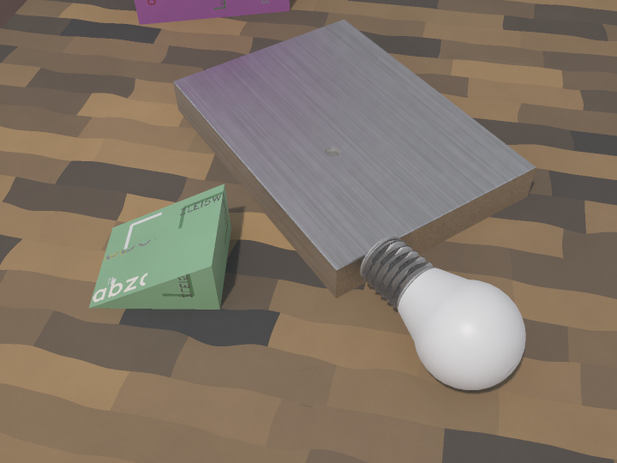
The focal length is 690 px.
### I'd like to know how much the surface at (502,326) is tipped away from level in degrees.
34

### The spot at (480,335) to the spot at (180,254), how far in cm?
13.9

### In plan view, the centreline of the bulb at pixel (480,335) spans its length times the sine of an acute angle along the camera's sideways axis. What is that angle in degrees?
37

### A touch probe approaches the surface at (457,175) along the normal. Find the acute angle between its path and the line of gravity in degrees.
0

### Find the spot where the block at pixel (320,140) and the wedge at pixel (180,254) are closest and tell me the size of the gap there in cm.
2.0

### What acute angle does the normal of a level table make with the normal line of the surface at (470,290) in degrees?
18

